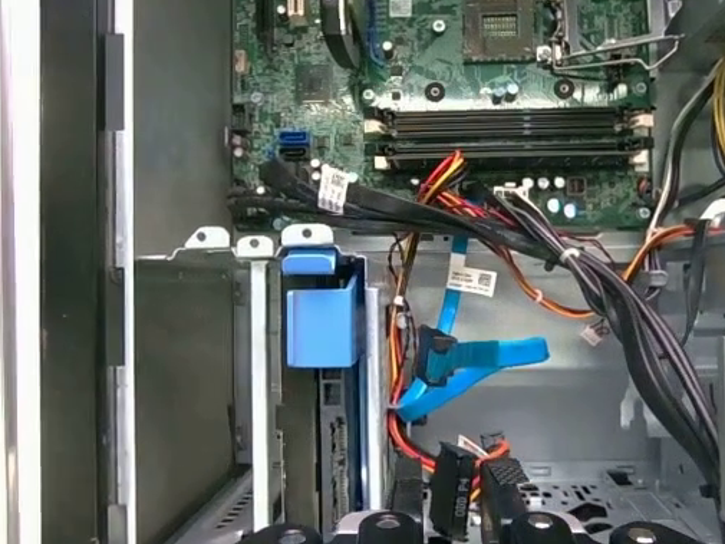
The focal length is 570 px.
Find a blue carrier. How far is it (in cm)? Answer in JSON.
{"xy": [320, 326], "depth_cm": 19.1}
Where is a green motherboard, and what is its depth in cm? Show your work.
Location: (506, 59)
Endpoints: (235, 69), (650, 72)
Apparent size = √((650 − 235)² + (72 − 69)²) = 415 px
Physical size ≈ 24.0 cm
Distance = focal length × physical size ÷ apparent size = 570 × 24.0 ÷ 415 = 33.0 cm
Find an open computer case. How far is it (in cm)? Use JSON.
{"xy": [76, 274], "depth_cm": 17.7}
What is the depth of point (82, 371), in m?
0.176
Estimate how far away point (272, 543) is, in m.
0.103
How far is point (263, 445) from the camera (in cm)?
19.4
